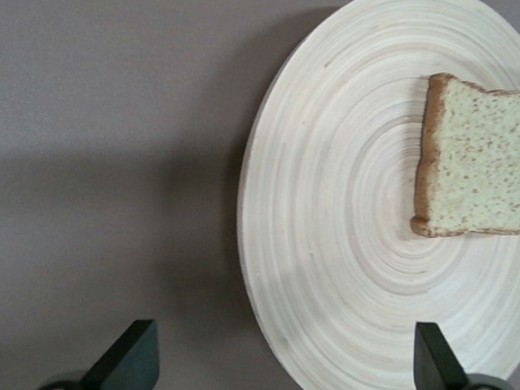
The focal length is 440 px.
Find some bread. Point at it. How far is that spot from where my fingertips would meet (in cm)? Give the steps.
Where the fingertips would meet: at (285, 348), depth ≈ 16.4 cm
Bread: at (498, 157), depth ≈ 33.0 cm
Ahead = object depth − fingertip depth = 33.0 − 16.4 = 16.6 cm
Right of the fingertips ≈ 15.1 cm
Down from the fingertips ≈ -8.2 cm
Distance = √(ahead² + right² + down²) = √(16.6² + 15.1² + (-8.2)²) = 23.9 cm
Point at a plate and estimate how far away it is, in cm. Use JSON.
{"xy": [344, 281], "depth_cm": 29.1}
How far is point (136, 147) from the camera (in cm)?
23.5
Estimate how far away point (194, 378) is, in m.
0.256
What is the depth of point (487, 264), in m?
0.361
